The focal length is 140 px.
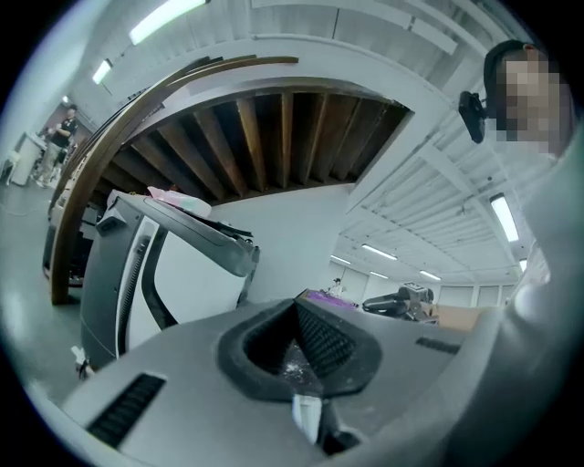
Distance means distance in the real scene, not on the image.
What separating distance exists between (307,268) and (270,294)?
552mm

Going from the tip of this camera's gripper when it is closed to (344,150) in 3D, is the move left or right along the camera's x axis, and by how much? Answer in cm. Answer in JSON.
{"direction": "right", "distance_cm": 56.9}

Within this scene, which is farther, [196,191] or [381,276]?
[381,276]

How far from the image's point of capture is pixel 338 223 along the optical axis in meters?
1.83

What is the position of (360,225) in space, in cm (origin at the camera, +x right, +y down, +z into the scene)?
(168.4, -13.0, 318.0)

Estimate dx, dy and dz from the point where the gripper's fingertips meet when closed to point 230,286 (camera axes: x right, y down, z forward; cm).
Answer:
(-21.4, 13.3, 30.7)

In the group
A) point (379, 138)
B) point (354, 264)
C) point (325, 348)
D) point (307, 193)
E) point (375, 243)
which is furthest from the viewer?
point (354, 264)

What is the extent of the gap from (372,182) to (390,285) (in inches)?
222.05

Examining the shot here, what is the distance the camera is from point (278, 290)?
1.60m

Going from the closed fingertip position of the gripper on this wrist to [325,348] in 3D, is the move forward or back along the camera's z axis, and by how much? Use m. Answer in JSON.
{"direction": "back", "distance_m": 0.042}

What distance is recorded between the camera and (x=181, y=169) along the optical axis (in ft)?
3.47

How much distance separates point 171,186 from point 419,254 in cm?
525.4

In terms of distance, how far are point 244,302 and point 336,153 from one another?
6.008ft

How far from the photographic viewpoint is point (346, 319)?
72mm

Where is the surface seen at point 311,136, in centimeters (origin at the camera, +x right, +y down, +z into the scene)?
(16.3, -81.0, 103.3)

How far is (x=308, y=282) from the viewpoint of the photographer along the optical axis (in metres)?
1.67

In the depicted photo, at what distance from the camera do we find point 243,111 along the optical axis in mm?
691

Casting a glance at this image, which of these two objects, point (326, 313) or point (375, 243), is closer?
point (326, 313)

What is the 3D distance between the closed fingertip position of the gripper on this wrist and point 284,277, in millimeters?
1616

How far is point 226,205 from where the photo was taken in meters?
1.70

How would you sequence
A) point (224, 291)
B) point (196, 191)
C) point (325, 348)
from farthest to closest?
point (196, 191) → point (224, 291) → point (325, 348)

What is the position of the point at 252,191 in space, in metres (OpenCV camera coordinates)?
(-0.526, -0.513, 1.728)

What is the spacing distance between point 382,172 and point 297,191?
3.579 ft

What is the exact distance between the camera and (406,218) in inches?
86.57

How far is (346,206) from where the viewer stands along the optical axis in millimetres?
1883

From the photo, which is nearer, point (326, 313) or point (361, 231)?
point (326, 313)

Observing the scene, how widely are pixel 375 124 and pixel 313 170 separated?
893 mm
